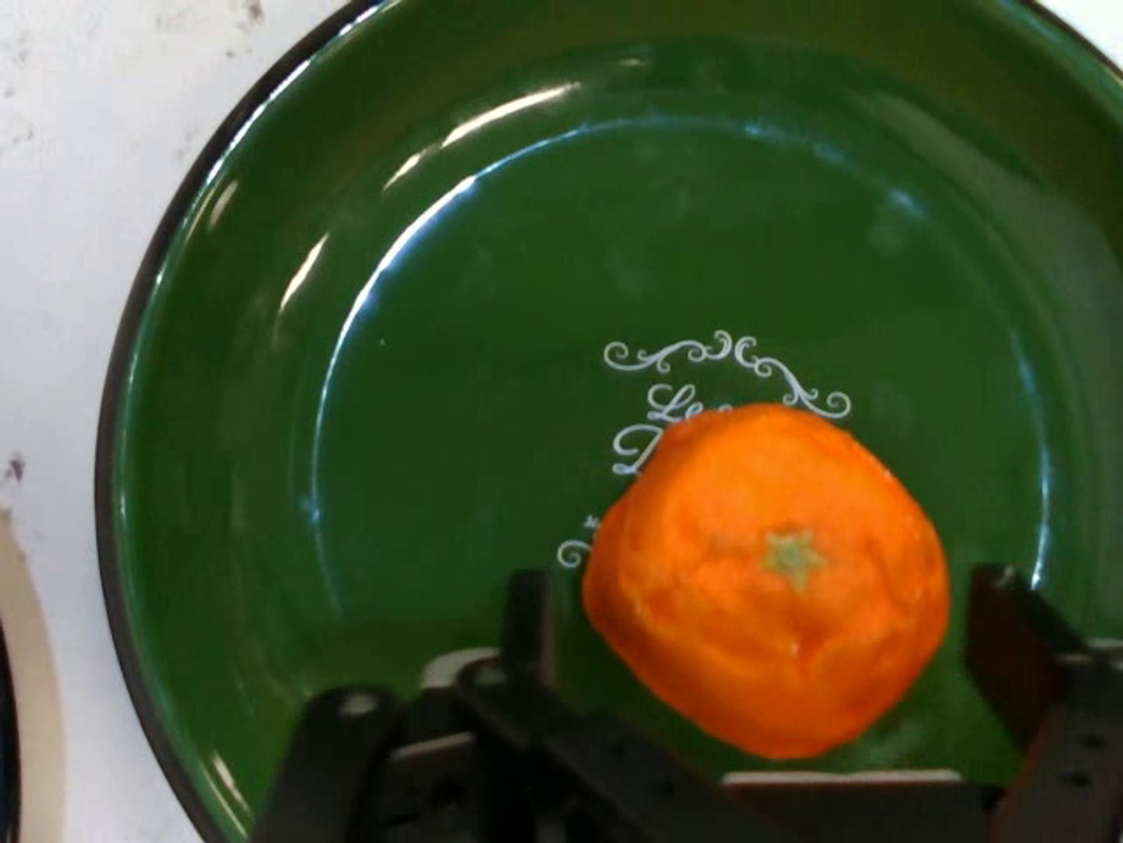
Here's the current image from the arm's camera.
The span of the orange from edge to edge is 0.059 meters.
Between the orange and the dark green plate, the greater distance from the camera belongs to the dark green plate.
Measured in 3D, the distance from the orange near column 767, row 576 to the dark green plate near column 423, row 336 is 0.095 meters.
